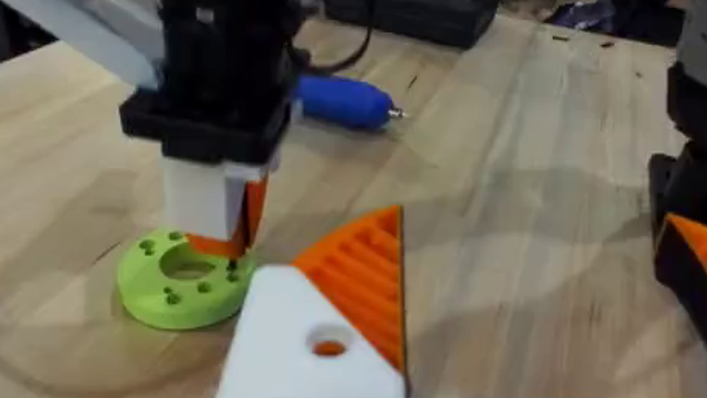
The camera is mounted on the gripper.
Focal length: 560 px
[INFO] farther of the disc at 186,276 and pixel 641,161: pixel 641,161
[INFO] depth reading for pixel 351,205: 47.3 centimeters
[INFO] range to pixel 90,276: 39.5 centimeters
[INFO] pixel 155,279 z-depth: 36.6 centimeters
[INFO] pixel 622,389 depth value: 33.3 centimeters
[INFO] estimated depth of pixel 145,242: 39.7 centimeters
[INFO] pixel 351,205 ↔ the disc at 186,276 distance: 14.5 centimeters
